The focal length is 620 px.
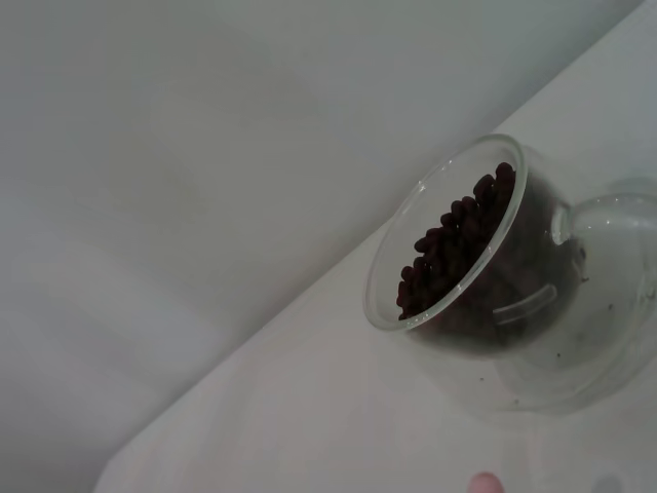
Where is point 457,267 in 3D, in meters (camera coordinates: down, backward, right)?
(0.008, -0.247, 0.048)

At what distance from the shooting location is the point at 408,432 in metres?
0.32

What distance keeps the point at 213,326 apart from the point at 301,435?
0.801ft

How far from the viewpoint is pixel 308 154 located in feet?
1.57

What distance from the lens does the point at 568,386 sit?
9.59 inches

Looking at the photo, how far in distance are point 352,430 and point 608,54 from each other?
0.855ft

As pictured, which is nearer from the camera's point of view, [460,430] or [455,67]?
[460,430]

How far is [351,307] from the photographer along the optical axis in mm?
458

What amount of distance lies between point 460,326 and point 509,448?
72 mm

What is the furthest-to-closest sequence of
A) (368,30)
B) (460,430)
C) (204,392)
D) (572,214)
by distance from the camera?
(204,392)
(368,30)
(460,430)
(572,214)

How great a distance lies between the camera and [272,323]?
1.938ft

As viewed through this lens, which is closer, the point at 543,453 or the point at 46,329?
the point at 543,453

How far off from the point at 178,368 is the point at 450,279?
0.51 m

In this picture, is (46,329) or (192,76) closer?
(192,76)

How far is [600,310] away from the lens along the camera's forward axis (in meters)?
0.25

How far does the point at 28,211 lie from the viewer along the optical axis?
21.67 inches

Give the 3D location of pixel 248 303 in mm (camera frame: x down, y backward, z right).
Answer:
(54, -604, -84)

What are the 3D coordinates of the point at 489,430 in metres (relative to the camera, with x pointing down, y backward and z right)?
(0.078, -0.268, 0.066)

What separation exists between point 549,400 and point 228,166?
0.32m

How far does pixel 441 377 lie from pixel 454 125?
204 mm

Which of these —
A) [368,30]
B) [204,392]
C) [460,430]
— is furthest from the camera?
[204,392]

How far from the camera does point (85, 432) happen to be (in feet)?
2.63

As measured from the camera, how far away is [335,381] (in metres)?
0.42
